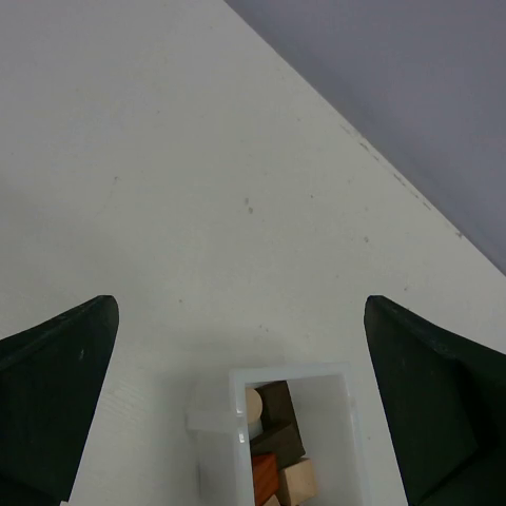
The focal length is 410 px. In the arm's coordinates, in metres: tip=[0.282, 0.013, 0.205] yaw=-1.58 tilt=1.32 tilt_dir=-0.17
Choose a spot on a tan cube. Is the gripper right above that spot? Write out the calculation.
Tan cube: pixel (296, 479)
Spot straight below the gripper: (97, 386)
Gap right in the image ~ 0.177 m
Gap up in the image ~ -0.068 m
Image right, in the arm's axes = (cos(yaw), sin(yaw)) = (cos(-1.58), sin(-1.58)) = (-0.009, -1.000)
Image up, in the arm's axes = (-sin(yaw), cos(yaw)) = (1.000, -0.009)
Move = gap right * image right + gap up * image up = 0.177 * (-0.009, -1.000) + (-0.068) * (1.000, -0.009) = (-0.070, -0.176) m
New position = tip + move = (0.282, 0.013) + (-0.070, -0.176) = (0.212, -0.163) m
Length of the move = sqrt((-0.070)**2 + (-0.176)**2) = 0.189 m
Lined up (within 0.02 m)? 0.189 >= 0.02, so no
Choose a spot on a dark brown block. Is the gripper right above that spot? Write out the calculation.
Dark brown block: pixel (281, 442)
Spot straight below the gripper: (97, 386)
Gap right in the image ~ 0.158 m
Gap up in the image ~ -0.039 m
Image right, in the arm's axes = (cos(yaw), sin(yaw)) = (cos(-1.58), sin(-1.58)) = (-0.009, -1.000)
Image up, in the arm's axes = (-sin(yaw), cos(yaw)) = (1.000, -0.009)
Move = gap right * image right + gap up * image up = 0.158 * (-0.009, -1.000) + (-0.039) * (1.000, -0.009) = (-0.040, -0.158) m
New position = tip + move = (0.282, 0.013) + (-0.040, -0.158) = (0.242, -0.145) m
Length of the move = sqrt((-0.040)**2 + (-0.158)**2) = 0.163 m
Lined up (within 0.02 m)? 0.163 >= 0.02, so no
